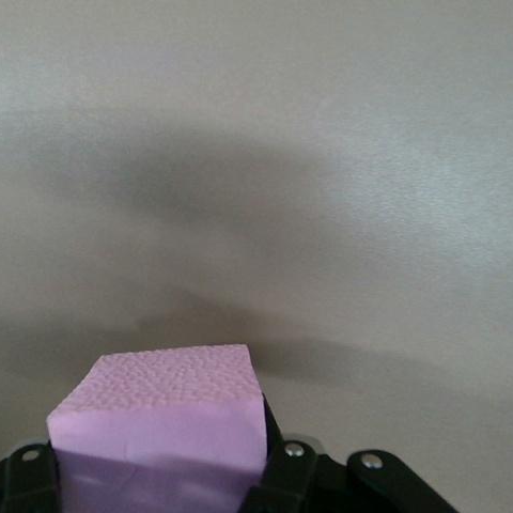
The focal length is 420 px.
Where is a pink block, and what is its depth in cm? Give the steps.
Pixel: (159, 433)
Opposite edges: (50, 437), (264, 427)
Size in pixels = sqrt((264 - 50)^2 + (437 - 427)^2) = 214 px
True size: about 6.0 cm
Distance from the camera = focal length * true size / size in pixels = 420 * 6.0 / 214 = 11.8 cm
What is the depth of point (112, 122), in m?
0.205
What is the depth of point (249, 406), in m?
0.112
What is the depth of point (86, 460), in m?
0.114
